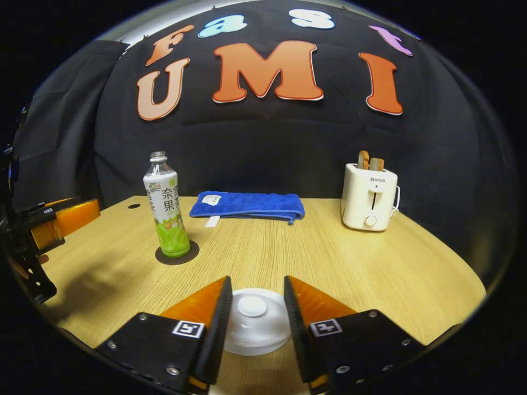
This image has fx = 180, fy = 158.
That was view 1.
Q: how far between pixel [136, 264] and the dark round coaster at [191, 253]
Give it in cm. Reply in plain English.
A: It comes to 11.7 centimeters.
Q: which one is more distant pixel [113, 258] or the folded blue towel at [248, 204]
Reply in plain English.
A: The folded blue towel at [248, 204] lies farther out.
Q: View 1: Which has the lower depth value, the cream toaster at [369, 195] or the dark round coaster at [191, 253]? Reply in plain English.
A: The dark round coaster is nearer the lens.
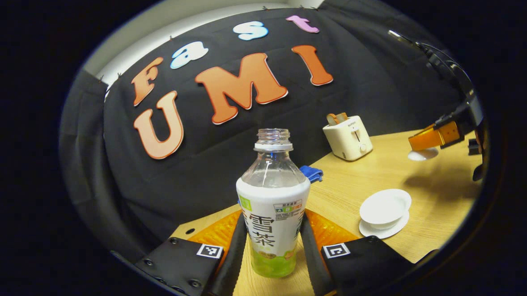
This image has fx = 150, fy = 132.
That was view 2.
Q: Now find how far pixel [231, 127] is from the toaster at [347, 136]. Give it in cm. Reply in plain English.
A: Estimated: 47.1 centimeters.
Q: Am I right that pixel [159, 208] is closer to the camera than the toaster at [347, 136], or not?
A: nope
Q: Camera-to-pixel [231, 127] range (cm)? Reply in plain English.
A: The camera is 60.3 centimeters from pixel [231, 127].
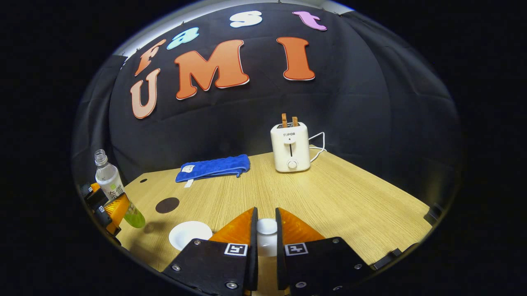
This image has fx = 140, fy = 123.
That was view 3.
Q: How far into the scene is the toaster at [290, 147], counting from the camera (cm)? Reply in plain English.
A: 40.6 centimeters or so.
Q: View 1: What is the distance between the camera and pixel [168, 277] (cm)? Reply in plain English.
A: Somewhere near 22.5 centimeters.
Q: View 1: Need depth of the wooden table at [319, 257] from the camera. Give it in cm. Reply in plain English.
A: Close to 29.7 centimeters.
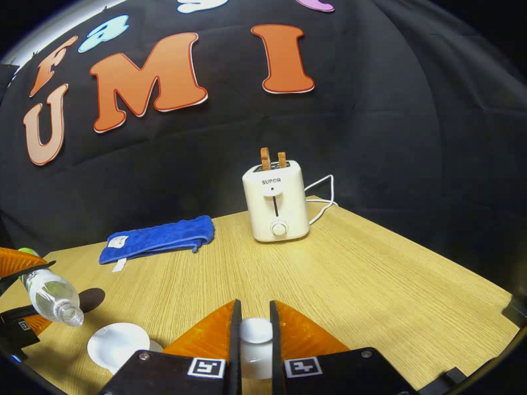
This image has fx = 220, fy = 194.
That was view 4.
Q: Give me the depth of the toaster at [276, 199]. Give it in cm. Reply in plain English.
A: 41.3 centimeters, roughly.
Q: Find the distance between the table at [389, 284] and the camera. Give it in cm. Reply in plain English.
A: Approximately 23.0 centimeters.
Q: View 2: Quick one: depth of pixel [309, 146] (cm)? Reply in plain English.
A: I'd estimate 64.0 centimeters.
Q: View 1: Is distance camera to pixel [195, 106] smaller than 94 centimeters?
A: yep
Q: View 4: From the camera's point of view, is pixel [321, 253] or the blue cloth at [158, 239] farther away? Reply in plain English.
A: The blue cloth at [158, 239] is farther.
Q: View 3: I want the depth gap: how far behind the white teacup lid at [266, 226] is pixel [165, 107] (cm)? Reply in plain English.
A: Around 40.7 centimeters, I think.
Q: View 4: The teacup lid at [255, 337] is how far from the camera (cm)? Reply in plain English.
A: Looks like 9.8 centimeters.
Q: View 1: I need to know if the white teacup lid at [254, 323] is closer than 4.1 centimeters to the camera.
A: nope
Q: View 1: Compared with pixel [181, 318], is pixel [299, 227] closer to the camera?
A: nope
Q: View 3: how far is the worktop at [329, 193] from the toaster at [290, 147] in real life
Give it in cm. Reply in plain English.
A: Just about 19.9 centimeters.
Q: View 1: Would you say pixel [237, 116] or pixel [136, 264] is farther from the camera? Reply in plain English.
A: Pixel [237, 116], it's more distant.
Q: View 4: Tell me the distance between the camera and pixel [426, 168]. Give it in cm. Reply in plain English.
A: Approximately 49.7 centimeters.
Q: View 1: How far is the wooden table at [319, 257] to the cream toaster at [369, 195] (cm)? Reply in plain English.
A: approx 20.3 centimeters
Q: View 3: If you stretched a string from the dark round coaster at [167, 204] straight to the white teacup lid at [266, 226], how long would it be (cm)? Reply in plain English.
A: I get 37.3 centimeters.
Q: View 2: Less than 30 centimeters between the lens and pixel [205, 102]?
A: nope
